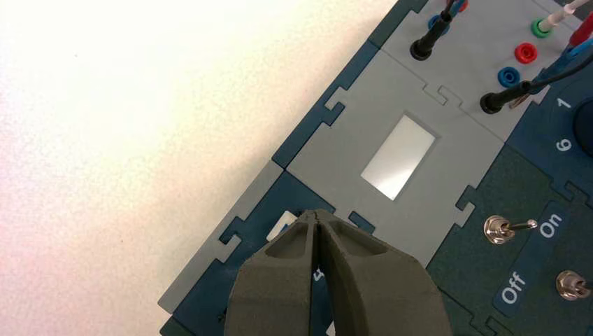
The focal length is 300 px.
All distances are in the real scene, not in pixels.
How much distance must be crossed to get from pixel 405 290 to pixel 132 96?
0.883ft

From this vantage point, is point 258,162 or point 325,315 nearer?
point 325,315

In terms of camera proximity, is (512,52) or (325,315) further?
(512,52)

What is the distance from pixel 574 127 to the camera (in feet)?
0.632

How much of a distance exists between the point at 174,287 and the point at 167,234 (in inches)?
3.78

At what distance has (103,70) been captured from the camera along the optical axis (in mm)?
262

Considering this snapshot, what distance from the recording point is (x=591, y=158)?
19.2 centimetres

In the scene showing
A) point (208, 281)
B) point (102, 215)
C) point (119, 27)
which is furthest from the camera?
point (119, 27)

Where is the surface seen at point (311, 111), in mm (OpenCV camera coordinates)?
(9, -35, 181)

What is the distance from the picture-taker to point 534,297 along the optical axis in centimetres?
17.5

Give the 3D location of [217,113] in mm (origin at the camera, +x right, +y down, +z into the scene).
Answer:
(-68, -50, 265)

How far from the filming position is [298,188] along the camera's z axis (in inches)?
6.85

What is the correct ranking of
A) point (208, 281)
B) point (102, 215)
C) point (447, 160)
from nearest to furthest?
point (208, 281)
point (447, 160)
point (102, 215)

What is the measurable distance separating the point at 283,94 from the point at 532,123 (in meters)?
0.185

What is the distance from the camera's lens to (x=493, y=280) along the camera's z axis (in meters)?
0.175

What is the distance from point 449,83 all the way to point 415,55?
29mm

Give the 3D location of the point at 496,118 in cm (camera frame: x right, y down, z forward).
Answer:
(12.7, -3.3, 19.0)

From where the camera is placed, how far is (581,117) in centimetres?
19.1

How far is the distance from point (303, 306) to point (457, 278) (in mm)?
142

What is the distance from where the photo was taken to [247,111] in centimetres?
26.7

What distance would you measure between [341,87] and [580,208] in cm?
16.6

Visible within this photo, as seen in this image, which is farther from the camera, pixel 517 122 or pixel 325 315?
pixel 517 122

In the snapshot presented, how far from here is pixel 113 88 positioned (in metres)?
0.260
